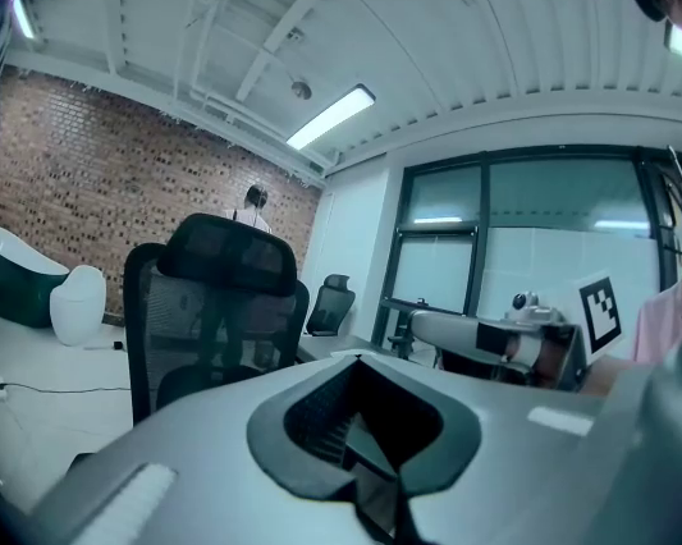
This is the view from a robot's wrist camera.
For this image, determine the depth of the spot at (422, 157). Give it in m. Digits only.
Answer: 1.95
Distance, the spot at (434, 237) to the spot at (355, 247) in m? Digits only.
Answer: 0.89
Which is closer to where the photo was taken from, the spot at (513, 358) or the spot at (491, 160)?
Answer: spot at (513, 358)
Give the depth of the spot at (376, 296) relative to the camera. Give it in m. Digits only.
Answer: 2.09
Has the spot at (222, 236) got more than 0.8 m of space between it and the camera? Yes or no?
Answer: No.
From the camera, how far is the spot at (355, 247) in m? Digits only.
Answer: 2.21
